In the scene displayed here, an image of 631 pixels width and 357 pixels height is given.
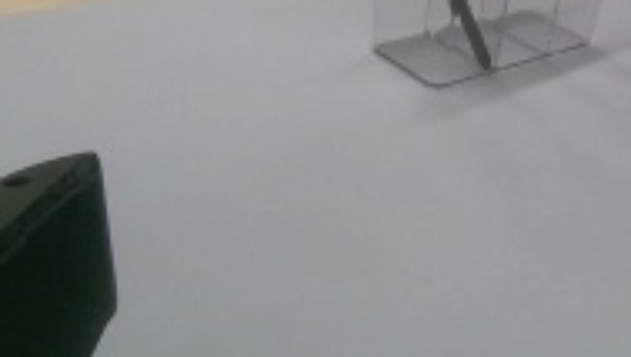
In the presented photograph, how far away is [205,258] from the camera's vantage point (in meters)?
0.260

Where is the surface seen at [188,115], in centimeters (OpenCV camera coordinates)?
(-5.8, -3.0, 34.0)

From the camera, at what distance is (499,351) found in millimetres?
228

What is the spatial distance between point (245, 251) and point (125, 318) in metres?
0.048

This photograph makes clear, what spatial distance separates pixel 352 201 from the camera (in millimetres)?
290

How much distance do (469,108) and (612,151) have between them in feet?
0.234

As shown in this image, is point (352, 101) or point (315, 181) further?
point (352, 101)

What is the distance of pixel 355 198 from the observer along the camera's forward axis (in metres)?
0.291

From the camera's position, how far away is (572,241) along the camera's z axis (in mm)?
272

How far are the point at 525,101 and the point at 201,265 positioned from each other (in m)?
0.192

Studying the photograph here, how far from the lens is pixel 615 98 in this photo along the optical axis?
369mm

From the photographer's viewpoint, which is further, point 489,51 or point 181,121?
point 489,51

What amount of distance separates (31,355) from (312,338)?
165mm

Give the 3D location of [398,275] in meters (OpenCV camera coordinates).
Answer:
(0.030, 0.034, 0.256)

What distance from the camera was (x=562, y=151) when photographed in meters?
0.325

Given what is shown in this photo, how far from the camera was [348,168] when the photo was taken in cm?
30.9

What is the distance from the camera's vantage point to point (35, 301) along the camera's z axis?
72 millimetres

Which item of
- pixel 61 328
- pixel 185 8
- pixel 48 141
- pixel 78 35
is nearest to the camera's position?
pixel 61 328

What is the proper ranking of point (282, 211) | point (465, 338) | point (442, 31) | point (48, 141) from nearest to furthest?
1. point (465, 338)
2. point (282, 211)
3. point (48, 141)
4. point (442, 31)

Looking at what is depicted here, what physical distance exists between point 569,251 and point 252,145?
14.1 centimetres

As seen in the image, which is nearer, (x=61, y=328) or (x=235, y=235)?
(x=61, y=328)

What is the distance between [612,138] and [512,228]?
95 mm

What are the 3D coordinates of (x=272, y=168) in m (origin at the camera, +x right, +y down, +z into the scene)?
(-0.017, -0.005, 0.307)
